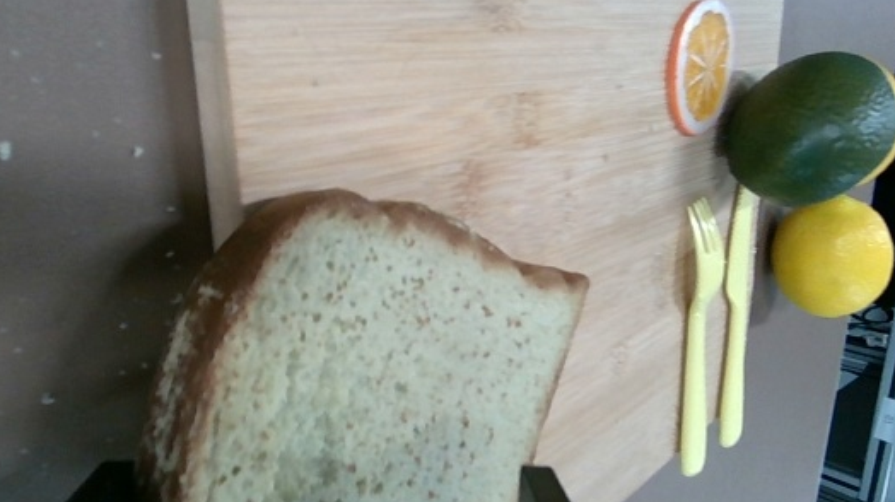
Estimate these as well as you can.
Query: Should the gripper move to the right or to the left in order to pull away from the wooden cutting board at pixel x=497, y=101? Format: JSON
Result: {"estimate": "left"}
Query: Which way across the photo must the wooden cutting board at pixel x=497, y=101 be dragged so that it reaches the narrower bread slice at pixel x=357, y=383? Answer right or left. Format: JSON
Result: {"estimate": "left"}
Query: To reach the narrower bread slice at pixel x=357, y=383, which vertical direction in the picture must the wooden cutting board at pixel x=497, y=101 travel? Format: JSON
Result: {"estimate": "down"}
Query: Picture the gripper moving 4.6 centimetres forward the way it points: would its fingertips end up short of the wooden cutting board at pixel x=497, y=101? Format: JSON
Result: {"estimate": true}
